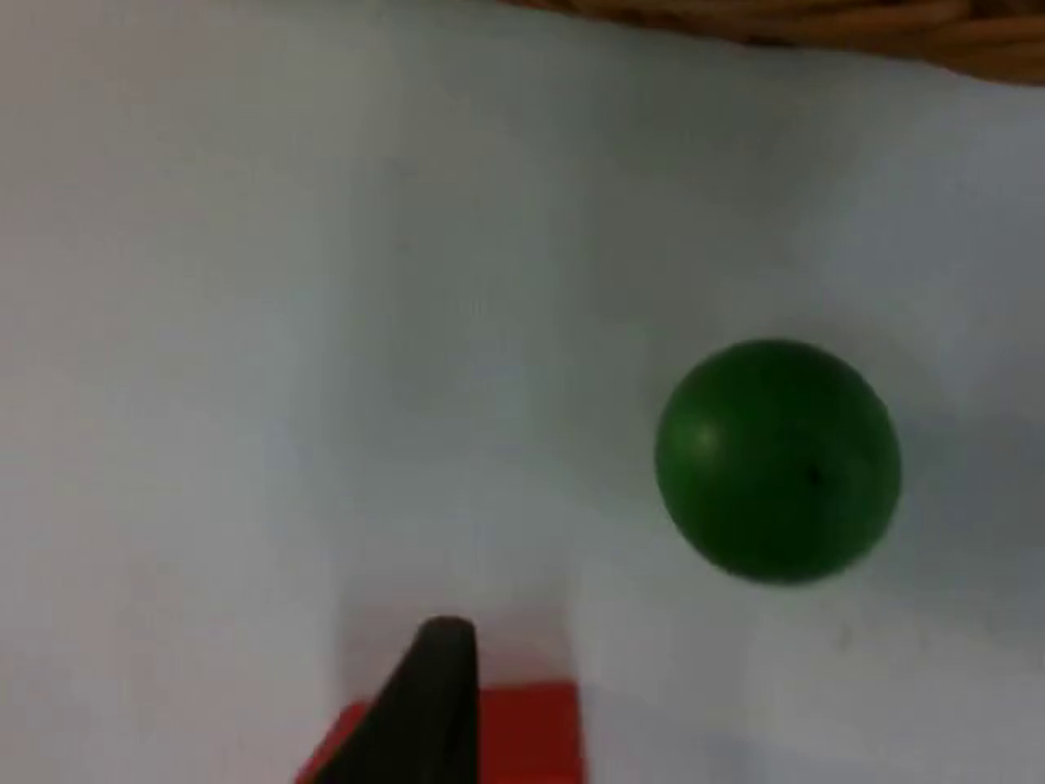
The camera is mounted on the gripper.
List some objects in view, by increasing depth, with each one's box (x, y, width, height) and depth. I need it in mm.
- green ball: [655, 340, 246, 243], 167 mm
- red block: [296, 683, 289, 101], 190 mm

